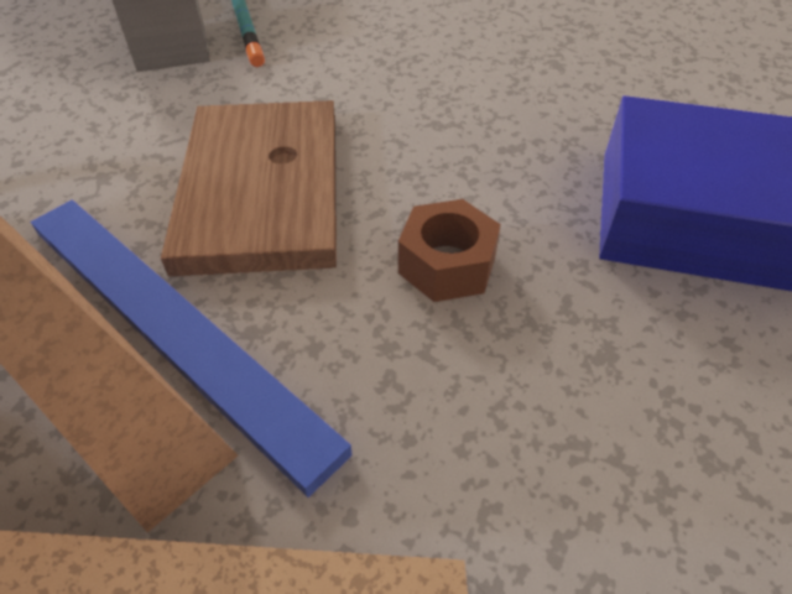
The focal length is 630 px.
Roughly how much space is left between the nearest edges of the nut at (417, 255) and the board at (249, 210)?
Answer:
0.027 m.
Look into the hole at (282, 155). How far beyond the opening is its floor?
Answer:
0.004 m.
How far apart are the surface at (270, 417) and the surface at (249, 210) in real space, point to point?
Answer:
0.105 m.
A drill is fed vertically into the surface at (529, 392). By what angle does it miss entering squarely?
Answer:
0 degrees.
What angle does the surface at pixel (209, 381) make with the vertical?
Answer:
90 degrees.
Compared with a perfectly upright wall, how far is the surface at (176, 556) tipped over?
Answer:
75 degrees.
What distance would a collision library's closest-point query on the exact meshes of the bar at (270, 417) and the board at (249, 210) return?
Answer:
0.005 m.
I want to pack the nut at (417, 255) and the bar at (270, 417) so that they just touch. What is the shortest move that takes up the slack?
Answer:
0.072 m.
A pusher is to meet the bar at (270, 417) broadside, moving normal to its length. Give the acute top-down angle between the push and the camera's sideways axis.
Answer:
47 degrees.
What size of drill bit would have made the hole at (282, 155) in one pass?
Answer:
0.014 m.
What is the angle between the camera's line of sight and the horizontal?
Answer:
50 degrees.
